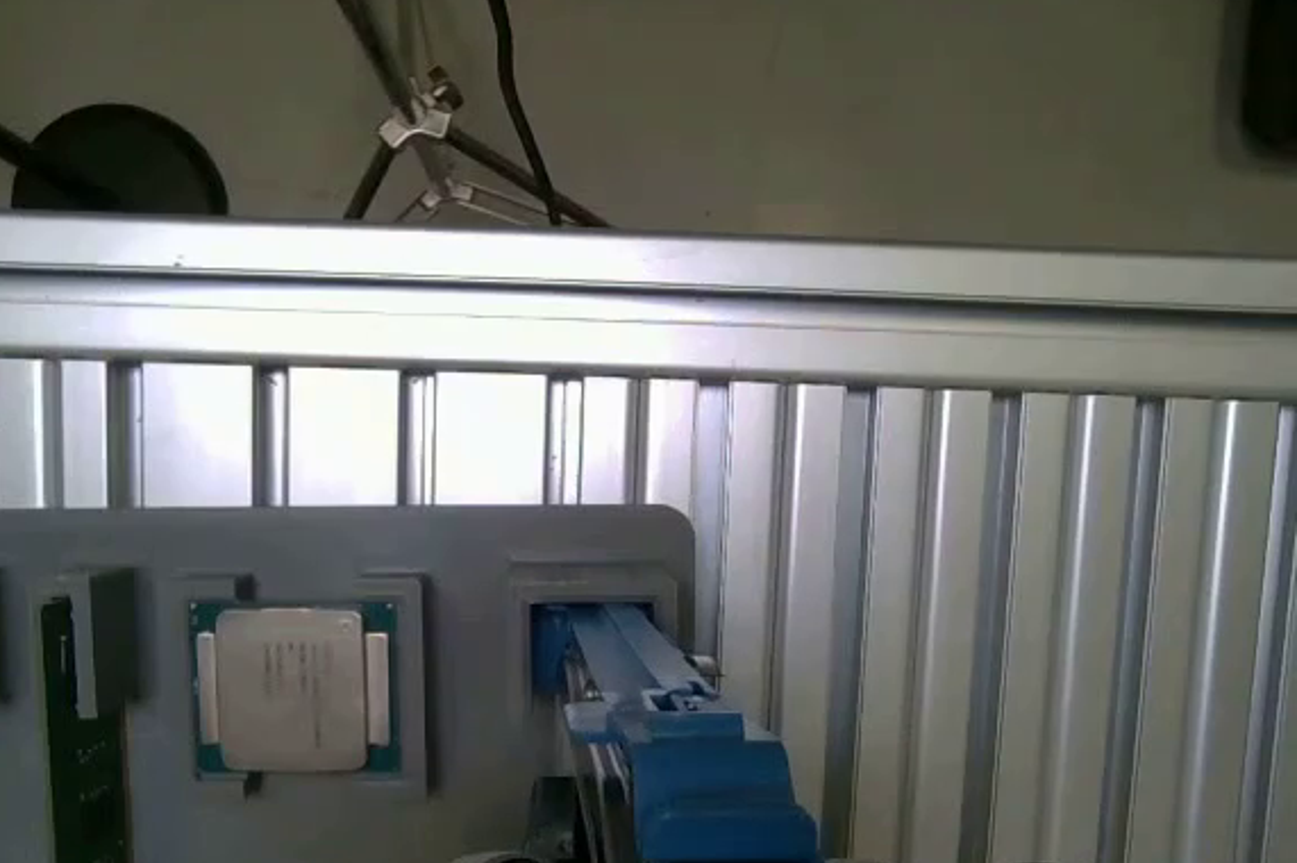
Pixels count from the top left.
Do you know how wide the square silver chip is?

I'd estimate 0.037 m.

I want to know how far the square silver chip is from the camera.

That's 0.223 m.

